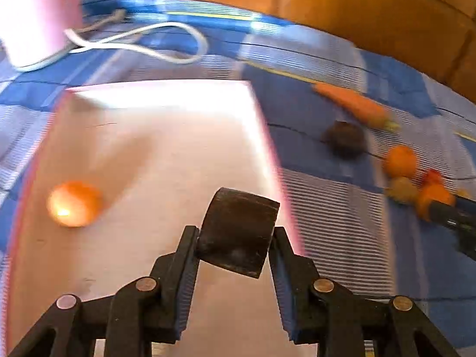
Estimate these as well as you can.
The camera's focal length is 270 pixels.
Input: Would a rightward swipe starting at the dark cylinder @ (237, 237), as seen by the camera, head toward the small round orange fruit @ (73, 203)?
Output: no
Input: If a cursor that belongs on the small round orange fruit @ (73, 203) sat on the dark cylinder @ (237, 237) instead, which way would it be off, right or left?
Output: right
